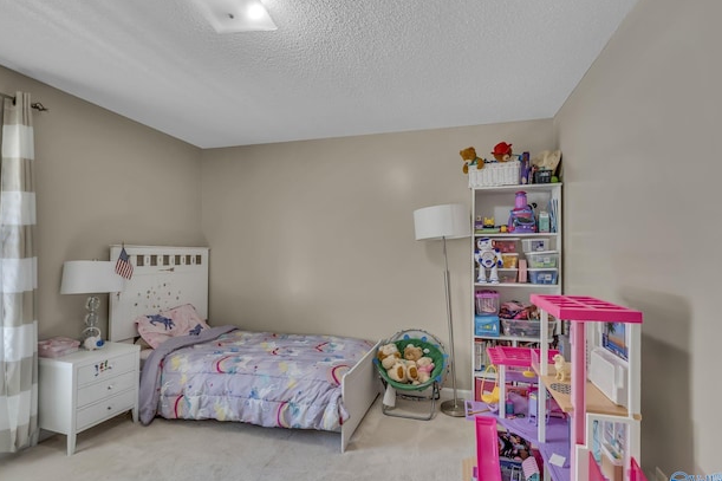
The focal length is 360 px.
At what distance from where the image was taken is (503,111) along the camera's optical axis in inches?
118

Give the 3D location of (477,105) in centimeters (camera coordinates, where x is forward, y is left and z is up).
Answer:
(289, -93, 107)

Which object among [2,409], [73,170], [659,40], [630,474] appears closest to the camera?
[630,474]

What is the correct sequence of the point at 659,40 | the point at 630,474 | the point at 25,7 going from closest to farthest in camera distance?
the point at 630,474, the point at 659,40, the point at 25,7

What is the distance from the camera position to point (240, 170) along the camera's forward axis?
4026mm

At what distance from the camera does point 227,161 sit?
13.4ft

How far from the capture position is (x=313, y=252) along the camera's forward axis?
12.3 ft

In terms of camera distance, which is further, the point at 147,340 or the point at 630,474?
the point at 147,340

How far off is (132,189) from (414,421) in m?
3.14

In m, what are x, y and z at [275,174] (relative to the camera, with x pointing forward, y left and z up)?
(3.89, 0.91, 0.71)

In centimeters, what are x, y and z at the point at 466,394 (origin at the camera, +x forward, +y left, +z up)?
(326, -96, -140)

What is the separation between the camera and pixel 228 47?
6.88 feet

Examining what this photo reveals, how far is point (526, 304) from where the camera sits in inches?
121

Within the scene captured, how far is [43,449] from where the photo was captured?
2.40m

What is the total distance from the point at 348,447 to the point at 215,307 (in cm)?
233

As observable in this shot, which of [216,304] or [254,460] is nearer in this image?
[254,460]

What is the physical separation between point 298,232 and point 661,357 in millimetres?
3071

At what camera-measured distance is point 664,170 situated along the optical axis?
1.37 meters

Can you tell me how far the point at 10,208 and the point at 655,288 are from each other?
138 inches

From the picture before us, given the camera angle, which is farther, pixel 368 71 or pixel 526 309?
pixel 526 309

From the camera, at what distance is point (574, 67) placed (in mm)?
2283

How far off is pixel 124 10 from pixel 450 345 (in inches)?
125

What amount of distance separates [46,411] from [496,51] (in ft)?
12.0
